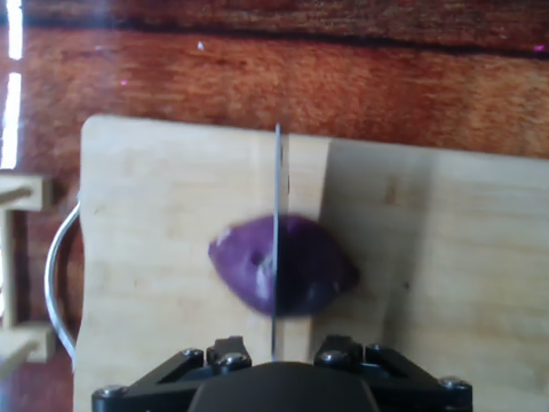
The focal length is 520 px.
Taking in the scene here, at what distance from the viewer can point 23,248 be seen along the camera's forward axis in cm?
37.4

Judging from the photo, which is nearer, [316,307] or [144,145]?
[316,307]

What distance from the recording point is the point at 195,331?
36.0 centimetres

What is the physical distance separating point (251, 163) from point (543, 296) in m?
0.213

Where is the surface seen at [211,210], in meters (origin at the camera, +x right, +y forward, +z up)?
(-0.042, 0.344, -0.003)

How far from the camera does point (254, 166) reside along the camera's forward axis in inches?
13.29

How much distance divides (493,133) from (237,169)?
0.171 meters

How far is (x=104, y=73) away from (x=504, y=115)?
0.875 feet

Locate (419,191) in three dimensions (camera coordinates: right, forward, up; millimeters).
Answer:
(94, 332, 9)

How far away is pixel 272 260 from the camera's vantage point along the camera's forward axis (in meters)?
0.317

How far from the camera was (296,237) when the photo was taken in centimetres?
32.1

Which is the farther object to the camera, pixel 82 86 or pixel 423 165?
pixel 82 86

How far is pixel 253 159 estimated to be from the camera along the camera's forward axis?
337 millimetres

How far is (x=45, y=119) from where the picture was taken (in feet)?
1.174

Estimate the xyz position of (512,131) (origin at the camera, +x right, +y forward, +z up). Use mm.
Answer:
(158, 337, 50)

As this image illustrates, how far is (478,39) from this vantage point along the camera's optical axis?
32.9 centimetres

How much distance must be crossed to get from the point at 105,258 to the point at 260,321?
0.113 m

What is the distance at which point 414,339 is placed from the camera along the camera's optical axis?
35.0 centimetres

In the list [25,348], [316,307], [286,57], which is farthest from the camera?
[25,348]

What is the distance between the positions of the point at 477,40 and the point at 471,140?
6.4 cm

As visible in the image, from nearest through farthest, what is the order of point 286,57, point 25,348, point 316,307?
point 316,307 < point 286,57 < point 25,348

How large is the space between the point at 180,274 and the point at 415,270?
158 mm
